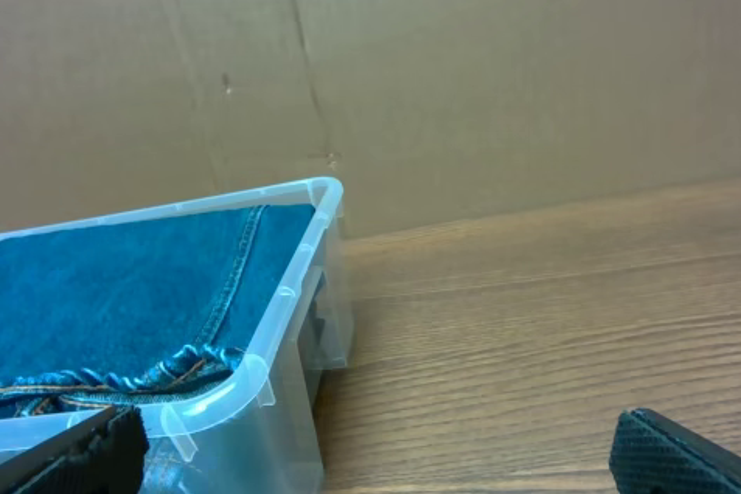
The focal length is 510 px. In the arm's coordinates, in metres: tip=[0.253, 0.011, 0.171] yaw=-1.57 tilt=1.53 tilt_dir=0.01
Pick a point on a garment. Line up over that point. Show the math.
Garment: at (80, 319)
Where the gripper would land: below the picture
Error right in the picture ≈ -0.202 m
Error up in the picture ≈ 0.185 m
Picture right, in the arm's axes = (cos(yaw), sin(yaw)) = (cos(-1.57), sin(-1.57)) = (0.001, -1.000)
Picture up, in the arm's axes = (-sin(yaw), cos(yaw)) = (1.000, 0.001)
Move = error right * picture right + error up * picture up = -0.202 * (0.001, -1.000) + 0.185 * (1.000, 0.001) = (0.185, 0.202) m
New position = tip + move = (0.253, 0.011) + (0.185, 0.202) = (0.438, 0.213) m
Length of the move = sqrt(0.185^2 + 0.202^2) = 0.274 m
Lined up to begin with (within 0.02 m)? 0.274 >= 0.02, so no
